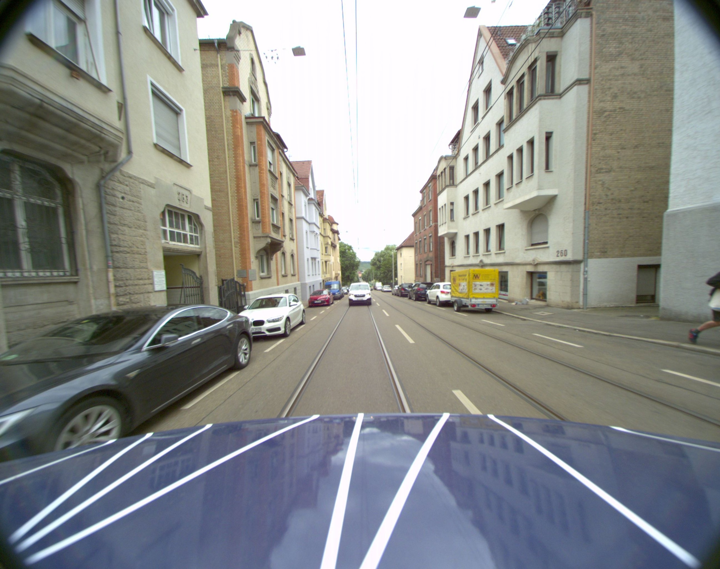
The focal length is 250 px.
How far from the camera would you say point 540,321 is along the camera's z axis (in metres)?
9.99

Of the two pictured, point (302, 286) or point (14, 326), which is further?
point (302, 286)

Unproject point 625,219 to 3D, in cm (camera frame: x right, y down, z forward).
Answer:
(1092, -281, 1043)

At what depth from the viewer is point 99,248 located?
5.88m

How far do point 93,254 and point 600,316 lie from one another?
16.2 m

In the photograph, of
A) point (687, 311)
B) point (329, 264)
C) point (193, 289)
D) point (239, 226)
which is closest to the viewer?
point (687, 311)

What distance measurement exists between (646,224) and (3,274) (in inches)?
762

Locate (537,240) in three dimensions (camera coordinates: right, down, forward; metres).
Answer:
(9.09, -2.42, 13.08)

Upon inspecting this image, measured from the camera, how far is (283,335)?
26.3ft

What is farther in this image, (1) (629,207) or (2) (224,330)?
(1) (629,207)

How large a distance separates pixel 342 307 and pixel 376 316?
6647 mm

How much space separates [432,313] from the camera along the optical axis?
13688 millimetres

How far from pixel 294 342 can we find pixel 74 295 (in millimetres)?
5093

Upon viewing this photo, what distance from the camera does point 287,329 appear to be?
8.30 metres

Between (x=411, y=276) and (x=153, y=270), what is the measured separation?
1891 inches

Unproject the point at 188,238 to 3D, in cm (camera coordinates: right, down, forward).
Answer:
(-653, -183, 952)

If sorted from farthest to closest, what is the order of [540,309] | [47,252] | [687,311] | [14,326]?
[540,309]
[687,311]
[47,252]
[14,326]

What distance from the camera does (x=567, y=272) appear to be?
10920 millimetres

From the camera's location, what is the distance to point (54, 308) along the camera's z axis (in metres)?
5.24

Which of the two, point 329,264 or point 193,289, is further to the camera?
point 329,264

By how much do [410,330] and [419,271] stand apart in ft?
101

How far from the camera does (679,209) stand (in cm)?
699

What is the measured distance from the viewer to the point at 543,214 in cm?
1216
